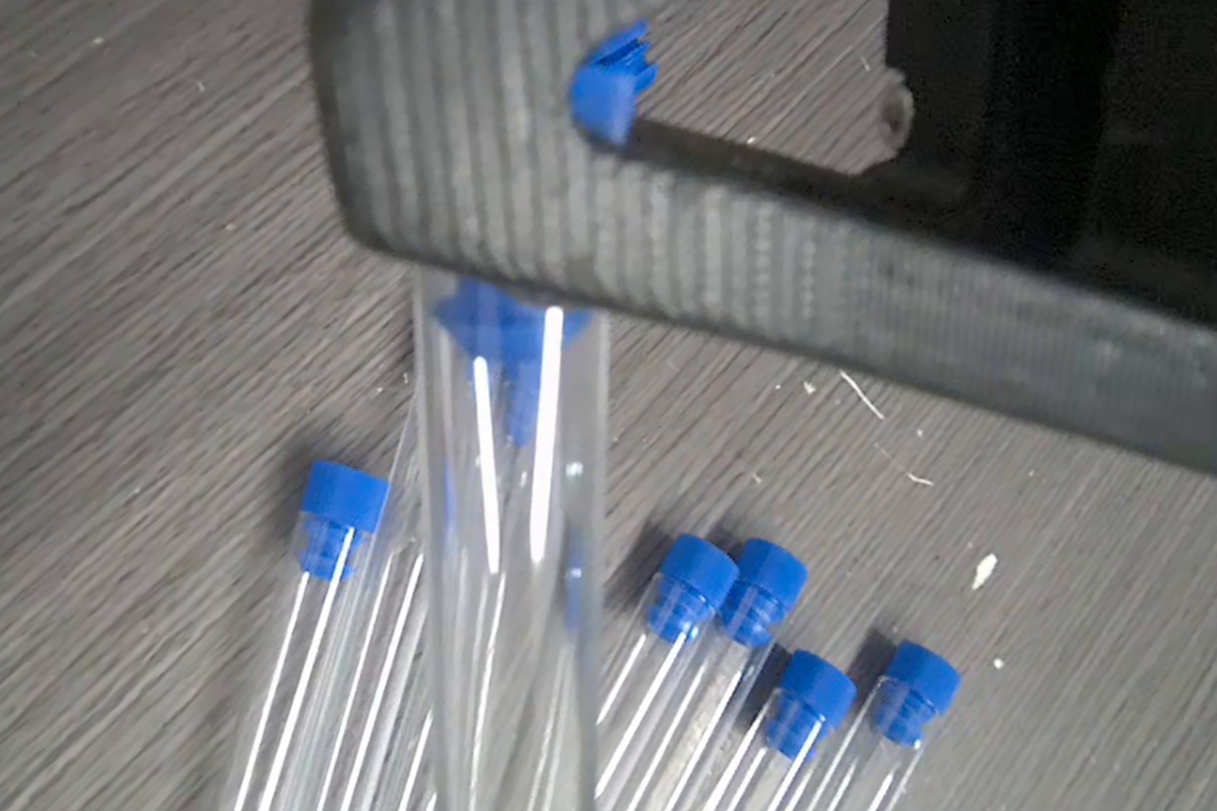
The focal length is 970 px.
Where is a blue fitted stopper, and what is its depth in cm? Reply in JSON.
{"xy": [344, 500], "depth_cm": 18.9}
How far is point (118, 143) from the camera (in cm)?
18.9
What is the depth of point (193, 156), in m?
0.194
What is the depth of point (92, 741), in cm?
17.8
